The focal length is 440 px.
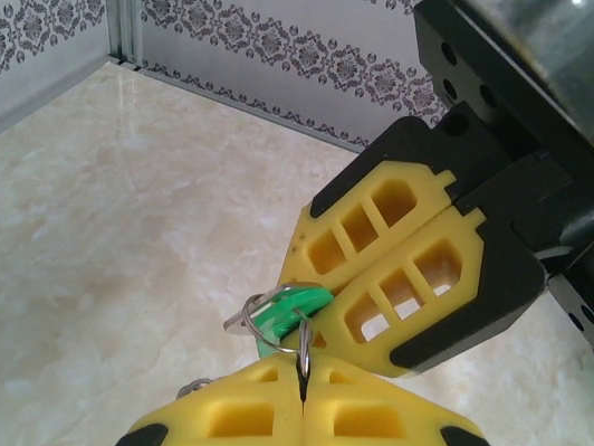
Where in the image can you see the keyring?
(303,340)

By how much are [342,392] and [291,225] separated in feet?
1.396

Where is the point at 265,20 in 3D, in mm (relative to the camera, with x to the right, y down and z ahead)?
(-46, -292, 630)

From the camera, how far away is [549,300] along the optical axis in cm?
50.3

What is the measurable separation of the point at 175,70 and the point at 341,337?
710 millimetres

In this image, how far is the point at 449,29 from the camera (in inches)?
4.26

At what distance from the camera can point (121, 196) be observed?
0.474m

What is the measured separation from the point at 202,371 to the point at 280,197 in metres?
0.231

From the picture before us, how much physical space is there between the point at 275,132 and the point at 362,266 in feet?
1.727

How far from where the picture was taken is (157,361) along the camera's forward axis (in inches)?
14.20

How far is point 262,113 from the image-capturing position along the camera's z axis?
694mm

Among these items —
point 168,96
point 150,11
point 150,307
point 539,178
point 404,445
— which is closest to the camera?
point 404,445

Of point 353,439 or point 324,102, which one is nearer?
point 353,439

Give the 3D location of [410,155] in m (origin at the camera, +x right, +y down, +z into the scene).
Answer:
(0.028, -0.016, 0.106)

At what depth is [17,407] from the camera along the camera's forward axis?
0.316 m

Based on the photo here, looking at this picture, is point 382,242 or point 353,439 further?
point 382,242

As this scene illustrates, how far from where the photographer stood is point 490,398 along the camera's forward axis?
15.77 inches

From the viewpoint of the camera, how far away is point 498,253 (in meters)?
0.091
